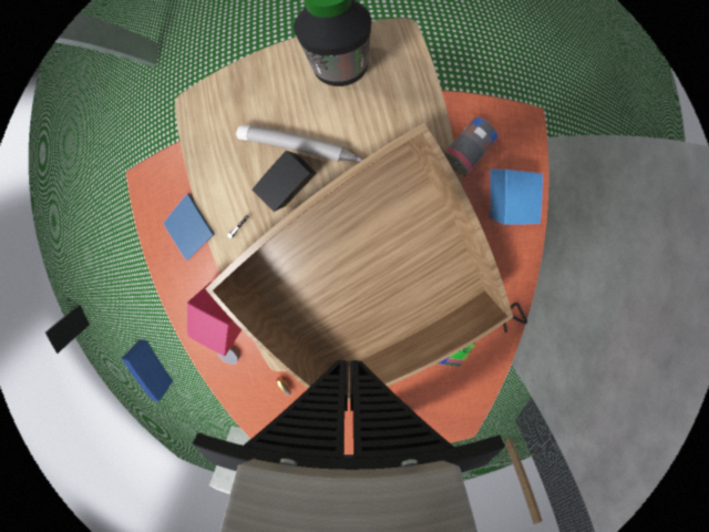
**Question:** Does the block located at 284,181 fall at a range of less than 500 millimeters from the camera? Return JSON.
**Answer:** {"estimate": true}

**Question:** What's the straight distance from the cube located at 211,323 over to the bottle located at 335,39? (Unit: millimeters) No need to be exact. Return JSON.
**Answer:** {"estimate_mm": 305}

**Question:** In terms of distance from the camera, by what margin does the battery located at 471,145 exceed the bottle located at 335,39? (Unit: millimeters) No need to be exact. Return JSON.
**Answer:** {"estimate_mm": 79}

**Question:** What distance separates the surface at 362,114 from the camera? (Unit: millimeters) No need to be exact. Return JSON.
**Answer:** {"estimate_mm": 207}

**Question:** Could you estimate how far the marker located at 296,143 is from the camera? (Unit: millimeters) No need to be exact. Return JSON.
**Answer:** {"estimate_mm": 205}

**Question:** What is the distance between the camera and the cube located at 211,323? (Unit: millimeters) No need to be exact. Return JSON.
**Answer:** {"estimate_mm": 236}

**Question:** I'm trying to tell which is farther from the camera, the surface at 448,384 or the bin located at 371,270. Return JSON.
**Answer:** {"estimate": "surface at 448,384"}

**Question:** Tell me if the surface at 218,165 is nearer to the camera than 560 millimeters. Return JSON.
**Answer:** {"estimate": true}

